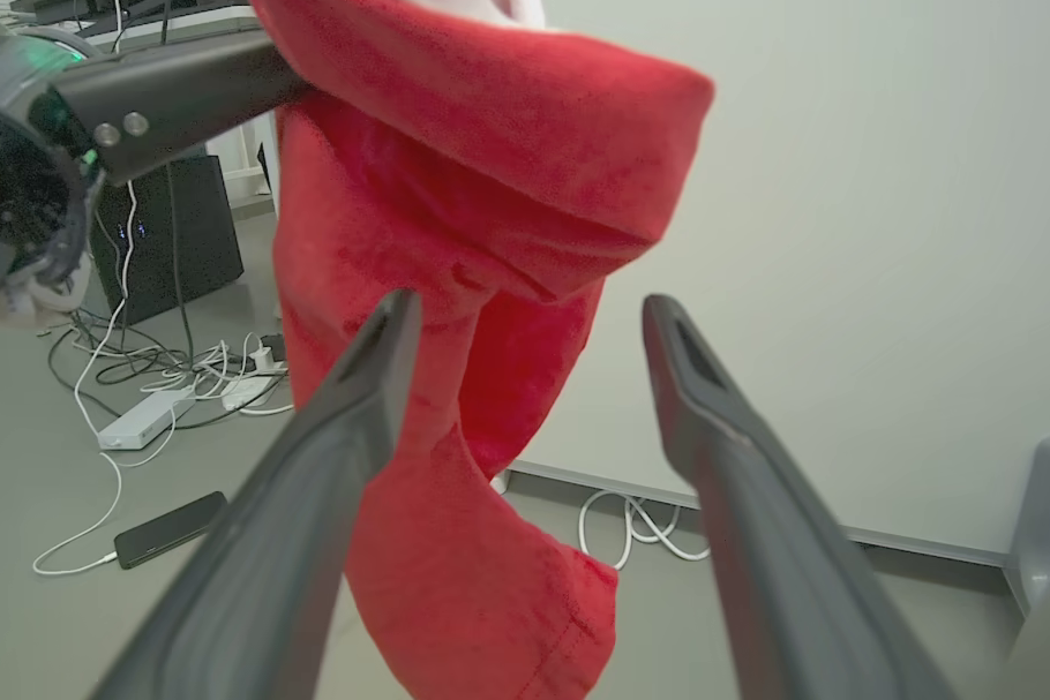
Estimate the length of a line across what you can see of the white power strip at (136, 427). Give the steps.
Real size ~ 21.5 cm
Edge pixels: (106, 450), (193, 386)
Apparent size = sqrt((193 - 106)**2 + (450 - 386)**2) = 108 px
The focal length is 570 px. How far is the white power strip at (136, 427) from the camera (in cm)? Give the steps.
Distance = focal length * real size / apparent size = 570 * 21.5 / 108 = 113.5 cm
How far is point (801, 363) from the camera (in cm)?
65.0
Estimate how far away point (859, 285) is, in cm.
59.9
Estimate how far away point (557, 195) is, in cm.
9.5
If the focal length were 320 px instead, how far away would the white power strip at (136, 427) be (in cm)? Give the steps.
Distance = focal length * real size / apparent size = 320 * 21.5 / 108 = 63.7 cm
